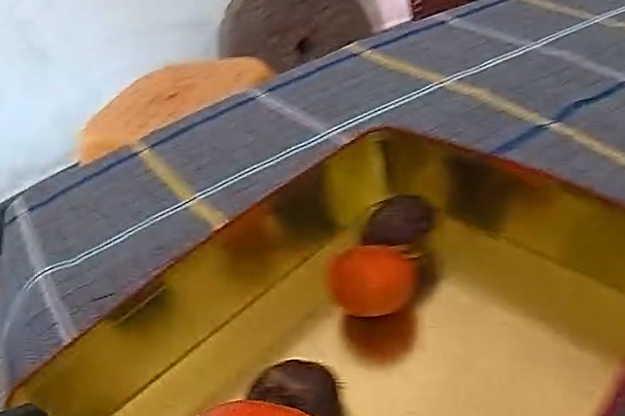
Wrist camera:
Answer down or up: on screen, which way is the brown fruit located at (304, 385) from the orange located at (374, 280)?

Down.

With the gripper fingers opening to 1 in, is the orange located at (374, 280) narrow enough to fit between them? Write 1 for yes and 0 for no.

0

